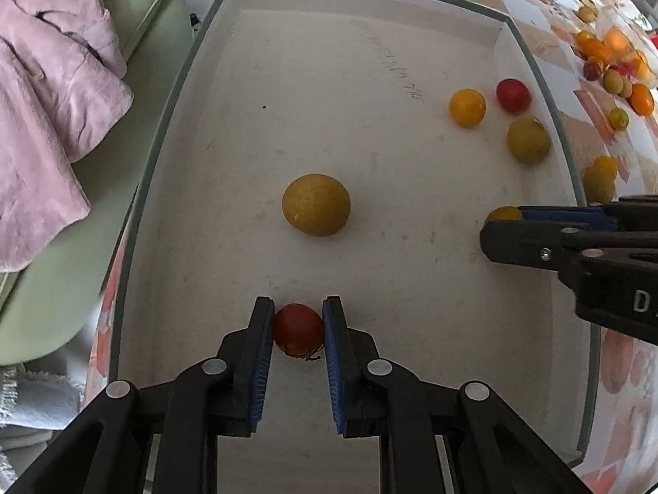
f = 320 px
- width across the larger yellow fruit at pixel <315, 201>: 0.027 metres
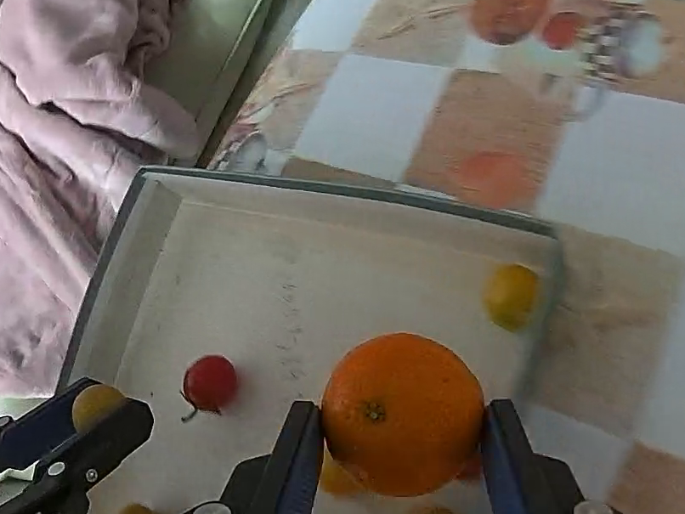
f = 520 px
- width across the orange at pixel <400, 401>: 0.037 metres
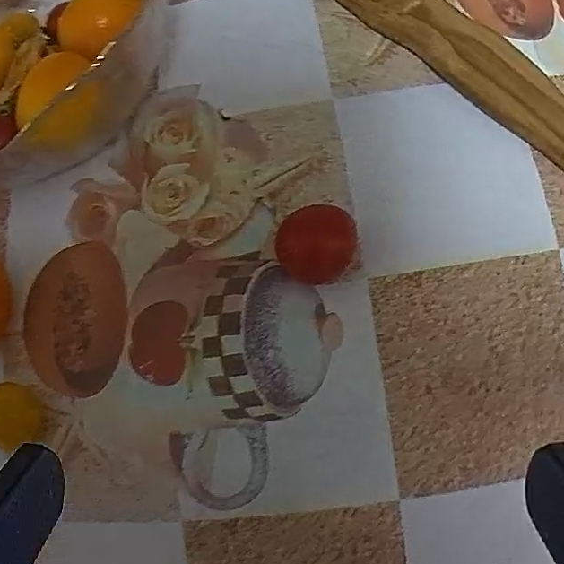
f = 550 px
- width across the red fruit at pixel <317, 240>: 0.023 metres
